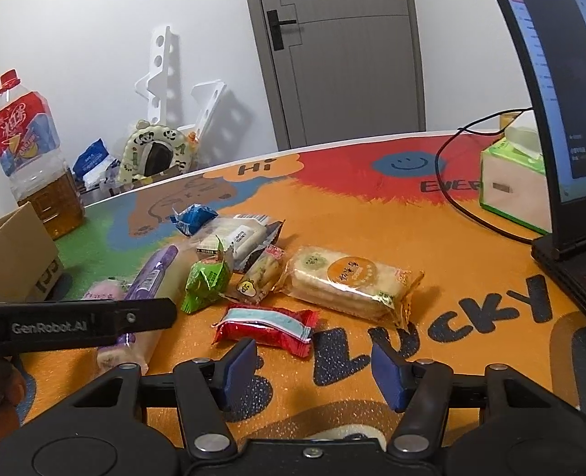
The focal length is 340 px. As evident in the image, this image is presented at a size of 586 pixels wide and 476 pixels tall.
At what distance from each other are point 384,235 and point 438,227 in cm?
4.9

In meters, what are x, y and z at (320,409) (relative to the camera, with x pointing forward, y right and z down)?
(0.161, 0.014, 0.089)

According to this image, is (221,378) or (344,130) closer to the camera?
(221,378)

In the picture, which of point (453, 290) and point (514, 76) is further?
point (514, 76)

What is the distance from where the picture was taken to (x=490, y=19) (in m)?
0.841

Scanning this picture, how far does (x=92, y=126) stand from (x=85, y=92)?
8.79 inches

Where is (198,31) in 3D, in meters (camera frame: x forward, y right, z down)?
(1.520, -0.511, -1.108)

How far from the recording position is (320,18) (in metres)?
1.505

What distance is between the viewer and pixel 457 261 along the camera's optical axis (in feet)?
0.773

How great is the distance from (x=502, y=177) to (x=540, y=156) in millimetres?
41

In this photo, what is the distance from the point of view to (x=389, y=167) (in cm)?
40.4

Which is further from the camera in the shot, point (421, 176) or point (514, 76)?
point (514, 76)

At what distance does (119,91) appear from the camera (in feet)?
5.432

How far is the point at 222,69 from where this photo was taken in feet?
5.383

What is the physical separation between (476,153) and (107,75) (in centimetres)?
196.7

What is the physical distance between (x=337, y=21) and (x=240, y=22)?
1.646 ft

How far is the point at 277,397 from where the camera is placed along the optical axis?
0.172m

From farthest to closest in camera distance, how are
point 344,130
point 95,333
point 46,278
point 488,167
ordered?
point 344,130, point 46,278, point 488,167, point 95,333

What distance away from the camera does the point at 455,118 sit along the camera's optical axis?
137.8 cm

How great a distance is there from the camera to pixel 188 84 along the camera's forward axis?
1674mm

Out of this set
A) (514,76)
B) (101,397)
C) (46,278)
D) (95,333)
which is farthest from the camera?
(514,76)

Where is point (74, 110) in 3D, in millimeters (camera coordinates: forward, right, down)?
(1679, -1351, -810)

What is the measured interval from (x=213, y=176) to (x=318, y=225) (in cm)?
24.3
